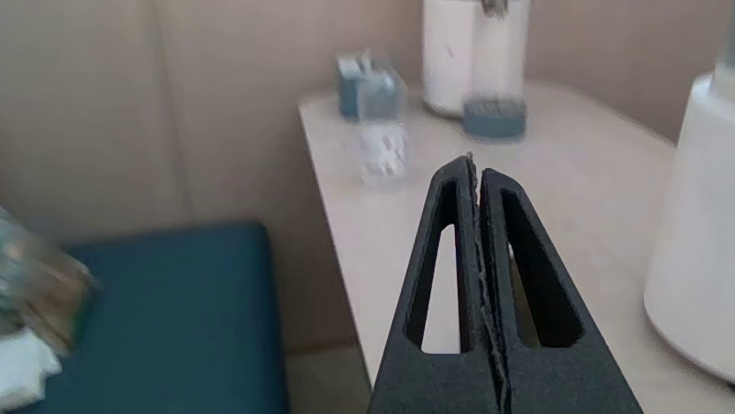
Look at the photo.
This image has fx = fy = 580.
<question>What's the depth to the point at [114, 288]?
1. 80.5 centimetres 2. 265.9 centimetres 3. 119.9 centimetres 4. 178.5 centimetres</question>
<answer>3. 119.9 centimetres</answer>
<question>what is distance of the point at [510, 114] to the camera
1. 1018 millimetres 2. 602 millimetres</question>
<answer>1. 1018 millimetres</answer>
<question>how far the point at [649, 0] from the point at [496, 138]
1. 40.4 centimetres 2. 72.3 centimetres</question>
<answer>2. 72.3 centimetres</answer>
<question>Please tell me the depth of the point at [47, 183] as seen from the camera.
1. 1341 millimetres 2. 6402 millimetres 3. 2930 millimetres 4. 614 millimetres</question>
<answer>1. 1341 millimetres</answer>
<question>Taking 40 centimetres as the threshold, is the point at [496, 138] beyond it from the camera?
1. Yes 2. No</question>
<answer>1. Yes</answer>
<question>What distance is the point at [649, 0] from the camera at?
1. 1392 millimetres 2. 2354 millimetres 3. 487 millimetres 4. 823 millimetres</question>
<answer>1. 1392 millimetres</answer>
